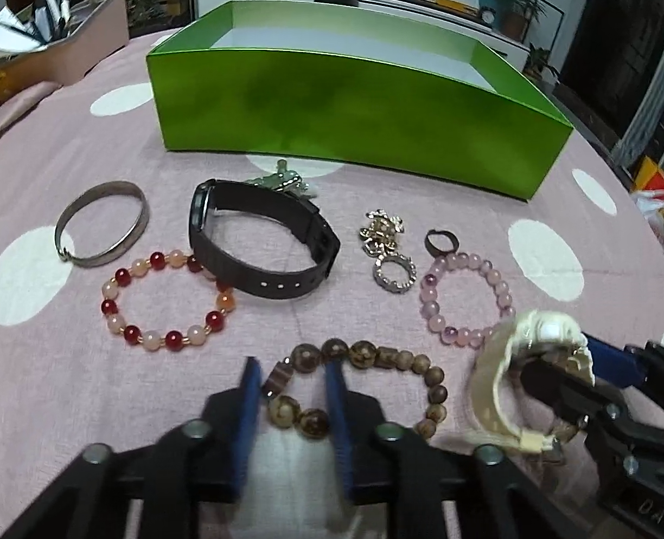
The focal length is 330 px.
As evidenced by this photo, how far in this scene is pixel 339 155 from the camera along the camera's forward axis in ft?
0.685

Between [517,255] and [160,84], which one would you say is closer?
[160,84]

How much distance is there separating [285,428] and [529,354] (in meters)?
0.109

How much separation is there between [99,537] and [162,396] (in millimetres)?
78

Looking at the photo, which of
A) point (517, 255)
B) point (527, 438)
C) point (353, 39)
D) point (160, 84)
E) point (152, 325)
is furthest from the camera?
point (353, 39)

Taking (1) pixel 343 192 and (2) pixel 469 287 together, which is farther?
(1) pixel 343 192

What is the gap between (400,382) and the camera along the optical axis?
0.134 meters

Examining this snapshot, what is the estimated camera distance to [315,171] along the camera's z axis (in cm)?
20.5

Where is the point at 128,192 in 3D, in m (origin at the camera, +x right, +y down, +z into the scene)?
(-0.122, -0.049, 0.171)

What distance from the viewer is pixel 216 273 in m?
0.139

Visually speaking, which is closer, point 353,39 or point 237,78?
point 237,78

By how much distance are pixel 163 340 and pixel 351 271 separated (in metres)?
0.093

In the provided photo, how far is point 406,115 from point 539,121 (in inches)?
3.61

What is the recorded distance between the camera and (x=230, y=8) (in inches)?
10.23

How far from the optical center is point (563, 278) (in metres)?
0.189

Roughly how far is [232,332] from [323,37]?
0.330 metres

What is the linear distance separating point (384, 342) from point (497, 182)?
15.5 centimetres

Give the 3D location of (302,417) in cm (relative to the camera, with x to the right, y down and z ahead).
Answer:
(-1.0, 5.5, 11.4)

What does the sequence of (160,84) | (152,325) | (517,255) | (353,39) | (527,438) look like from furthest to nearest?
(353,39) > (517,255) > (160,84) > (152,325) > (527,438)

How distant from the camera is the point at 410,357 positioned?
0.135 meters

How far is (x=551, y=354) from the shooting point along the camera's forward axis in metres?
0.122

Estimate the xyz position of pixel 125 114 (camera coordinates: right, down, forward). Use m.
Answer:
(-0.177, -0.141, 0.229)

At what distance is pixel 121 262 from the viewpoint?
0.145m
